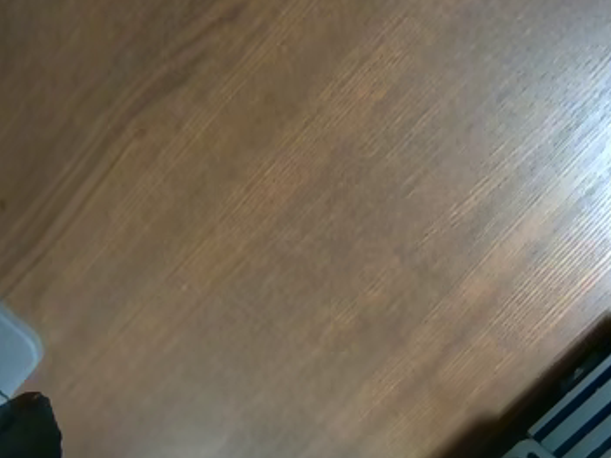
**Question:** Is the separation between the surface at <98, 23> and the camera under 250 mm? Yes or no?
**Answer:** No.

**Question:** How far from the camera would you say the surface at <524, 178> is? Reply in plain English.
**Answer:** The z-distance from the camera to the surface at <524, 178> is 355 mm.

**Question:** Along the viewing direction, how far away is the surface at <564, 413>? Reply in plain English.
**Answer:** Measured from the camera, the surface at <564, 413> is 372 mm away.

